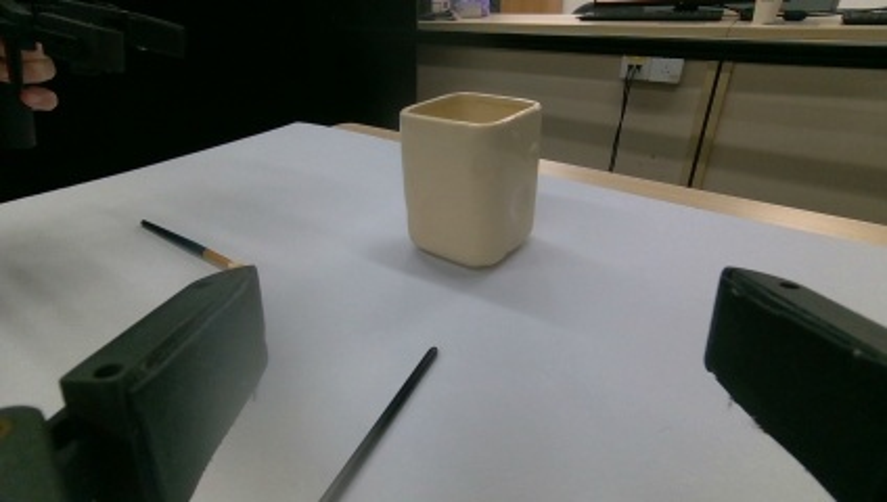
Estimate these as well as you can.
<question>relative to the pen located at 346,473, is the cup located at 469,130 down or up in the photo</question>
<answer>Up.</answer>
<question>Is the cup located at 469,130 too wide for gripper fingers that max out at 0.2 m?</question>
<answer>No.</answer>
